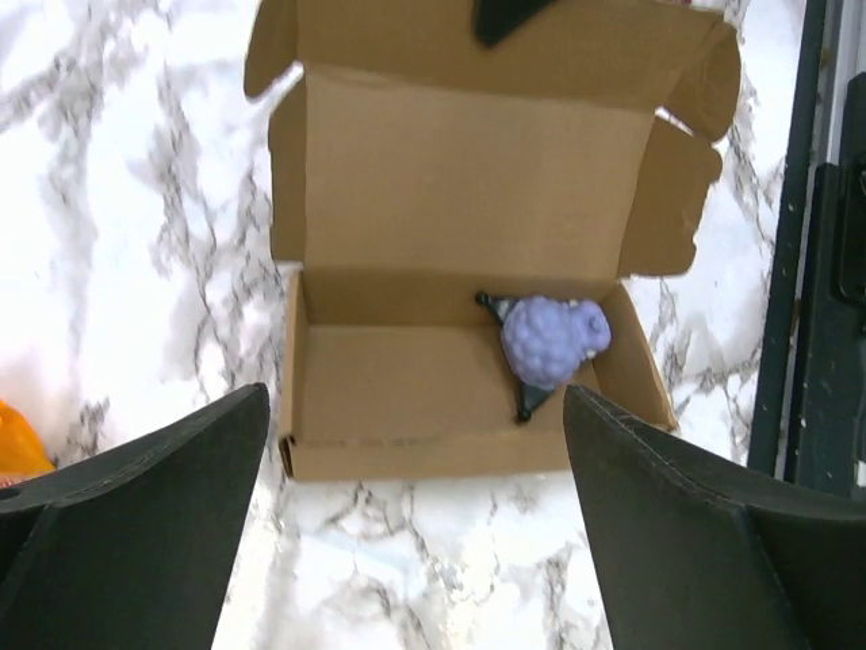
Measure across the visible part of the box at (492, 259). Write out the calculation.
True size ≈ 19.0 cm
Edges: (492, 49), (492, 473)
Size in the image = 473 - 49 = 424 px
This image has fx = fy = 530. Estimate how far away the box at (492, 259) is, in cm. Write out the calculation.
Depth = focal length × true size / size in the image = 530 × 19.0 / 424 = 23.8 cm
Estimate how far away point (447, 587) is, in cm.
29.1
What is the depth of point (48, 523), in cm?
6.6
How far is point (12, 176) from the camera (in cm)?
29.3
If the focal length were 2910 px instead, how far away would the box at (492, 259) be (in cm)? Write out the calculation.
Depth = focal length × true size / size in the image = 2910 × 19.0 / 424 = 130.4 cm
